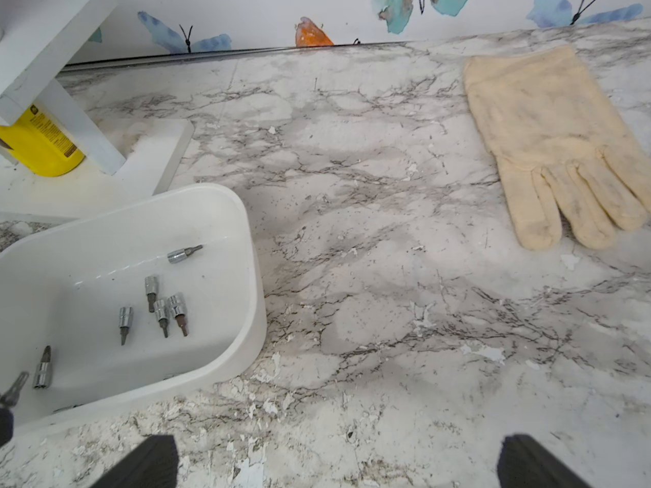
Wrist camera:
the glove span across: 132 mm
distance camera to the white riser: 408 mm
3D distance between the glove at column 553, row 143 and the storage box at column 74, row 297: 496 mm
